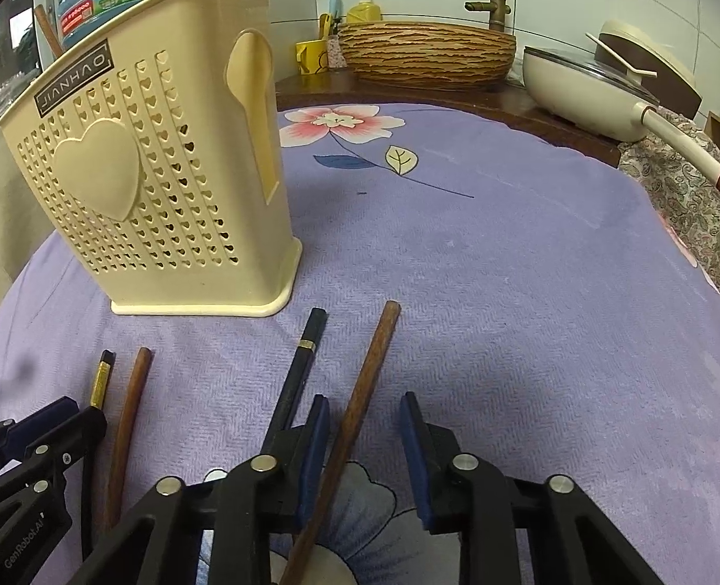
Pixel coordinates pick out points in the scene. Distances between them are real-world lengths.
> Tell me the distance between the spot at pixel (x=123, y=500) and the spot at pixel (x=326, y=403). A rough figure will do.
11 cm
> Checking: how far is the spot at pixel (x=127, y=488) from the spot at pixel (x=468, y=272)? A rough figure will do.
21 cm
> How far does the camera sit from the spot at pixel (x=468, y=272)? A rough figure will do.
17 cm
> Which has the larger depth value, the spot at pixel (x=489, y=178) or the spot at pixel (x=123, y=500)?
the spot at pixel (x=489, y=178)
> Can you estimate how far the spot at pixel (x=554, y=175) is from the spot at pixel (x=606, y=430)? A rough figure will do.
24 cm
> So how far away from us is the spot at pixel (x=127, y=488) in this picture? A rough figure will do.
10 cm
